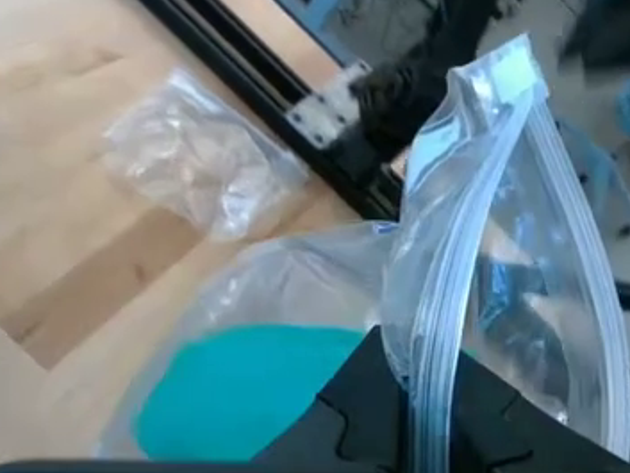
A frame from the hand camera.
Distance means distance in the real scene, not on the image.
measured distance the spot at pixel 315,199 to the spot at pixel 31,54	273 mm
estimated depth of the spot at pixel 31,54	482 mm
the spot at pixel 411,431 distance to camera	76 mm
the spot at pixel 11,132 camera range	434 mm
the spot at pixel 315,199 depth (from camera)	573 mm
